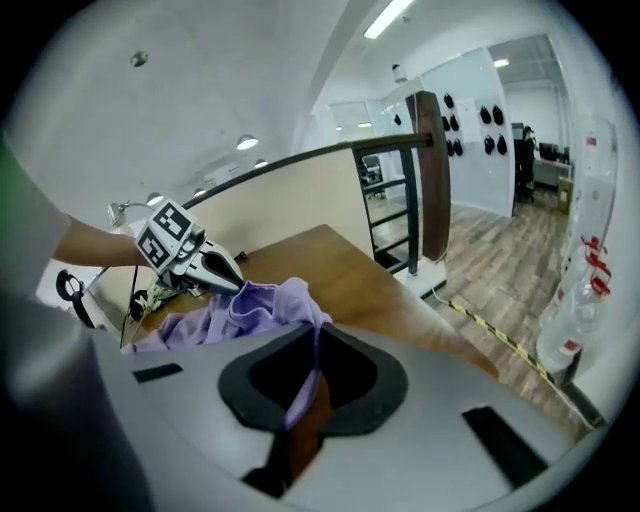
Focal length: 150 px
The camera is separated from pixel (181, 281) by 19.9 centimeters.
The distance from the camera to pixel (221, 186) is 48.3 centimeters.
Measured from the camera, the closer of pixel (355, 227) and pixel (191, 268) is pixel (191, 268).
